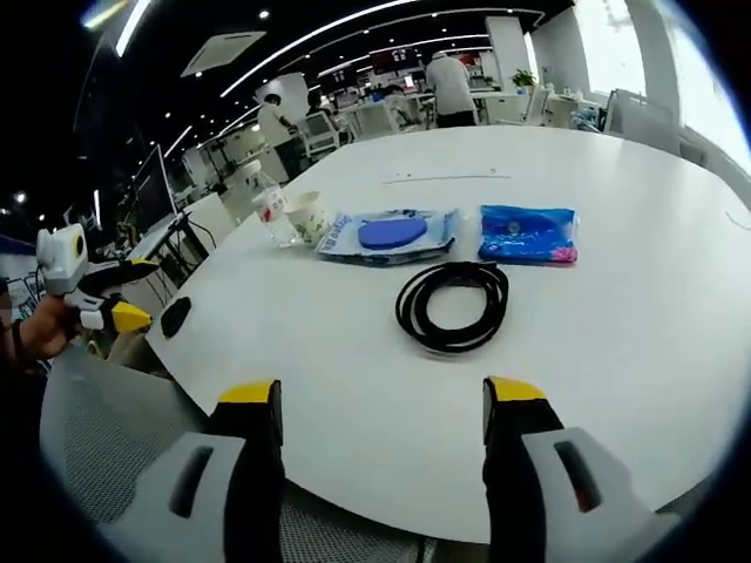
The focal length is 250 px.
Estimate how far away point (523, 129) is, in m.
0.71
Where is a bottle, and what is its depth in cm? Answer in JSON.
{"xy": [270, 202], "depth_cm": 39.1}
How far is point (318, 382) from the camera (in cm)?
22.4
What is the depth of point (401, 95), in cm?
192.2
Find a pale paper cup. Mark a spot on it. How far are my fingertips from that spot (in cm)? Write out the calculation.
Where the fingertips would meet: at (400, 378), depth ≈ 12.8 cm
Pale paper cup: at (306, 211), depth ≈ 37.1 cm
Ahead = object depth - fingertip depth = 37.1 - 12.8 = 24.3 cm
Right of the fingertips ≈ -12.6 cm
Down from the fingertips ≈ -15.9 cm
Total distance = √(ahead² + right² + down²) = √(24.3² + (-12.6)² + (-15.9)²) = 31.7 cm
